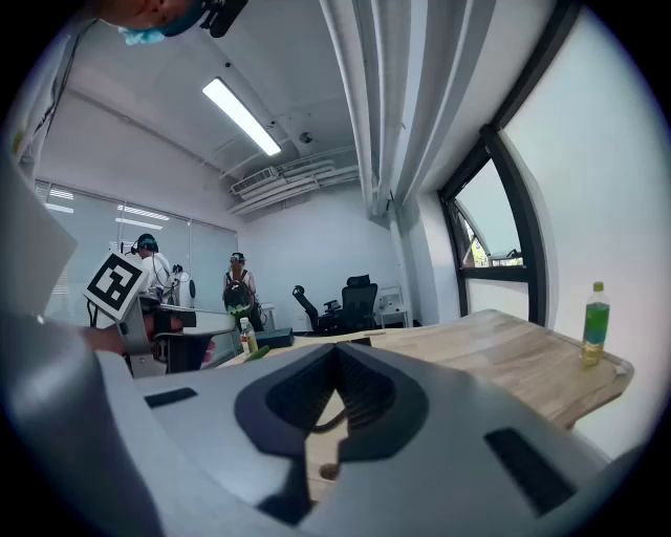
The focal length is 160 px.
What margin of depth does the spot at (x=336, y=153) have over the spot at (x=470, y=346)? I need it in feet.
The spot at (x=336, y=153) is 6.6 feet farther back.
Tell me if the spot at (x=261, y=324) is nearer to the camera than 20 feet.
yes
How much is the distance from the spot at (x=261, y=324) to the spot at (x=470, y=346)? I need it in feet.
approx 7.3 feet
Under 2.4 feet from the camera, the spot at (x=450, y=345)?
yes
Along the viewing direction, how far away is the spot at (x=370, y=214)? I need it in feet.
Its depth is about 8.2 feet.
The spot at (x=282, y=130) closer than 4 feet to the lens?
no
